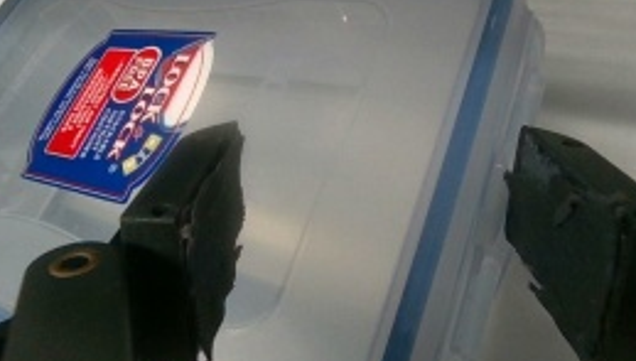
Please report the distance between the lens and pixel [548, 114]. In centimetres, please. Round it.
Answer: 17 cm
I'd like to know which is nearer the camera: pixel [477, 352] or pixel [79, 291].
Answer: Pixel [79, 291]
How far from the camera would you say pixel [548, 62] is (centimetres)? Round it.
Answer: 18 cm
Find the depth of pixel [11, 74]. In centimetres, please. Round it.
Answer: 21 cm
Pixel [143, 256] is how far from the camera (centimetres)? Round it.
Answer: 7 cm
